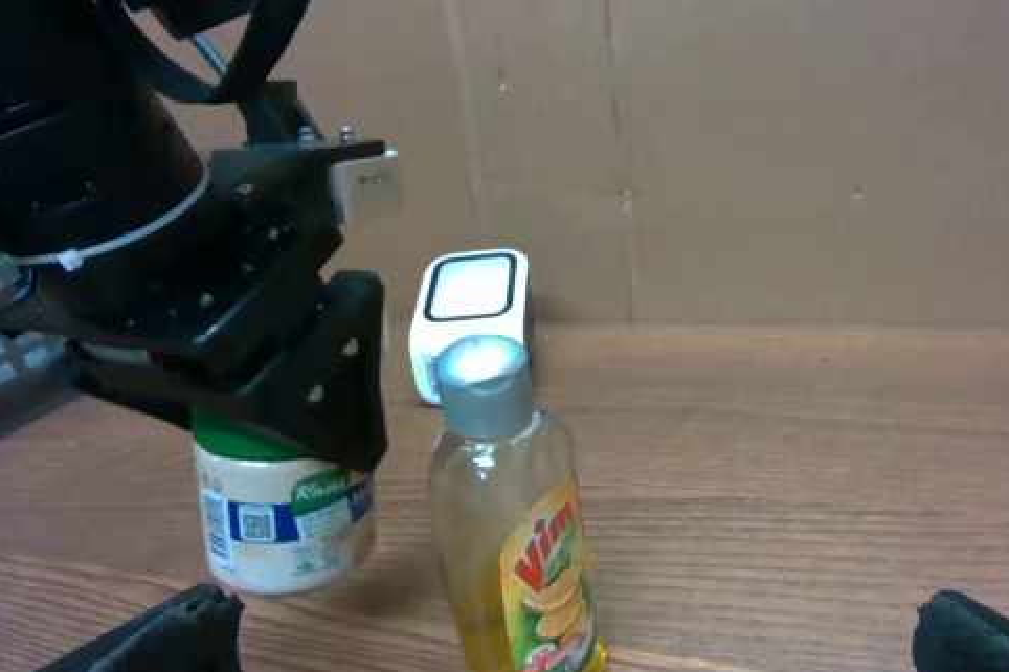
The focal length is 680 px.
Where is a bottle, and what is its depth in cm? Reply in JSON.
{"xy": [518, 568], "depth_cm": 23.2}
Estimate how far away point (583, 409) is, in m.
0.511
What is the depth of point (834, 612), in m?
0.315
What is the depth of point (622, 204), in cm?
60.0
